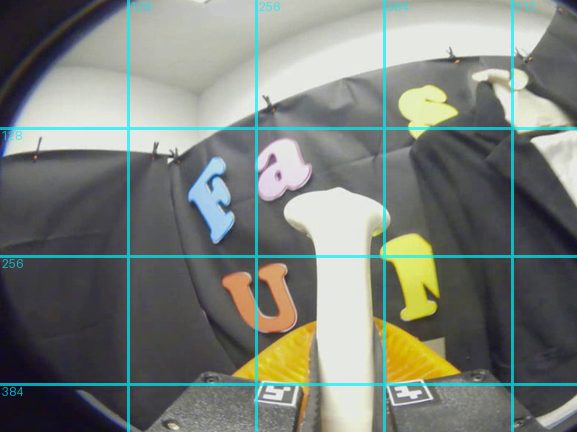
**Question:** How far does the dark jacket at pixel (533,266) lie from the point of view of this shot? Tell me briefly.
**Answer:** 13.4 centimetres or so.

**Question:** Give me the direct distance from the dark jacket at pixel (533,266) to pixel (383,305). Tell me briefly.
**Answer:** It comes to 56.8 centimetres.

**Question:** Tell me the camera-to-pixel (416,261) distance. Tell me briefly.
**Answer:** Around 59.2 centimetres.

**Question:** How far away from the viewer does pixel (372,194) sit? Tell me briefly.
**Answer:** Its depth is about 67.3 centimetres.

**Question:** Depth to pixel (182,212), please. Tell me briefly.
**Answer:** Its depth is about 94.8 centimetres.

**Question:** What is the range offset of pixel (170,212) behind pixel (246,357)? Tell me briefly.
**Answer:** It's 12.9 centimetres deeper.

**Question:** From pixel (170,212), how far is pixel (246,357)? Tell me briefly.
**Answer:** Somewhere around 76.5 centimetres.

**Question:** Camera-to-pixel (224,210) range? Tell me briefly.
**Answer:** Looks like 88.1 centimetres.

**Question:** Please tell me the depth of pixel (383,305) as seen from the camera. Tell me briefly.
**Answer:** It's about 63.8 centimetres away.

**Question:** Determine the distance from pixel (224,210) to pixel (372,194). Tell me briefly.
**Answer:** Just about 53.7 centimetres.

